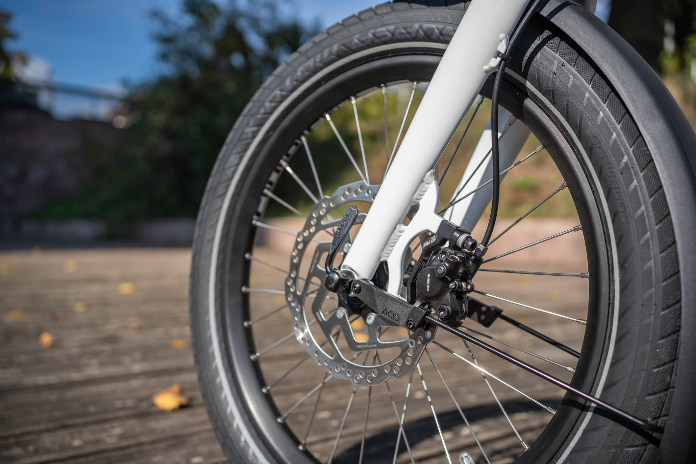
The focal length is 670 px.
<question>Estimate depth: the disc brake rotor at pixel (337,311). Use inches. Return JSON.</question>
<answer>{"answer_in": 22.6}</answer>
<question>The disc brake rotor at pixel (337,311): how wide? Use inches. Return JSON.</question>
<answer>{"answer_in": 6.3}</answer>
